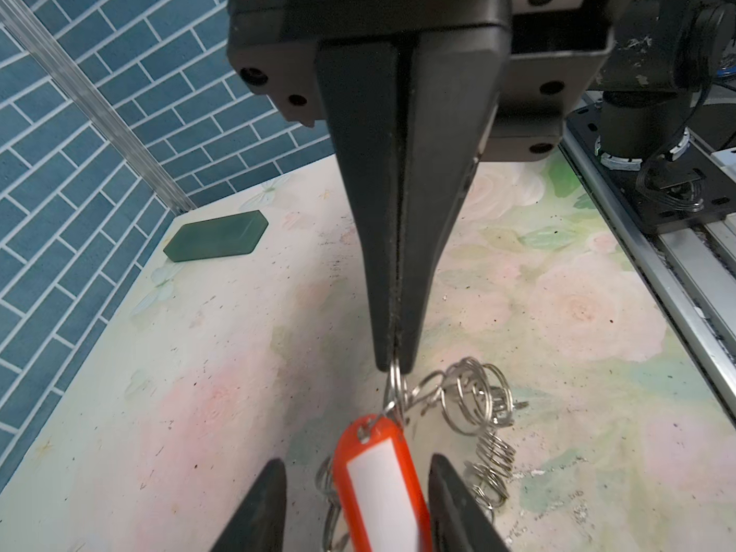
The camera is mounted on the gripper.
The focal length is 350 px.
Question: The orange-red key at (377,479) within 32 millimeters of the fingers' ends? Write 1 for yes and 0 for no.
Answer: 1

